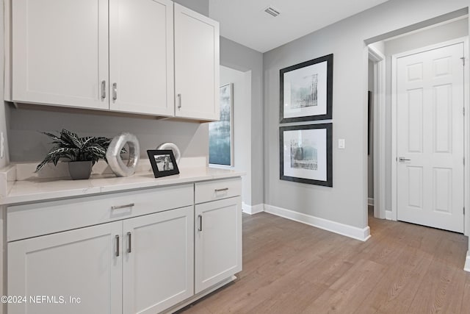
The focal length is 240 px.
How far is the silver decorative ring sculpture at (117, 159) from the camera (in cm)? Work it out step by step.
Edges: (122, 132), (122, 177)
True span ≈ 28.4 cm
Span in pixels = 177 − 132 = 45 px
Depth = focal length × true span / span in pixels = 240 × 28.4 / 45 = 151.5 cm
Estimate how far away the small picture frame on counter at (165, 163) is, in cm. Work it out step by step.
Edges: (158, 149), (166, 176)
True span ≈ 19.5 cm
Span in pixels = √((166 − 158)² + (176 − 149)²) = 28 px
Depth = focal length × true span / span in pixels = 240 × 19.5 / 28 = 167.1 cm
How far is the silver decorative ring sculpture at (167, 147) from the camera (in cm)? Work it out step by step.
Edges: (157, 147), (179, 162)
True span ≈ 21.9 cm
Span in pixels = √((179 − 157)² + (162 − 147)²) = 27 px
Depth = focal length × true span / span in pixels = 240 × 21.9 / 27 = 194.7 cm
